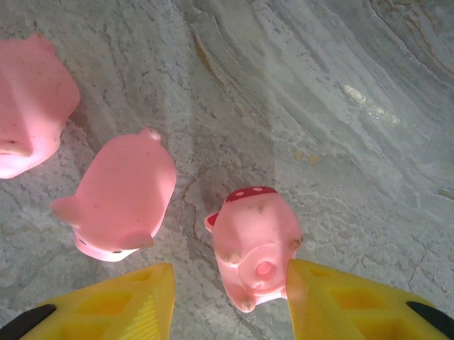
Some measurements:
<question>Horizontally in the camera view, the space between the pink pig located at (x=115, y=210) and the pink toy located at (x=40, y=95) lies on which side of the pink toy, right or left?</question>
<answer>right</answer>
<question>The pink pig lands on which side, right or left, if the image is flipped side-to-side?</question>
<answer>right</answer>
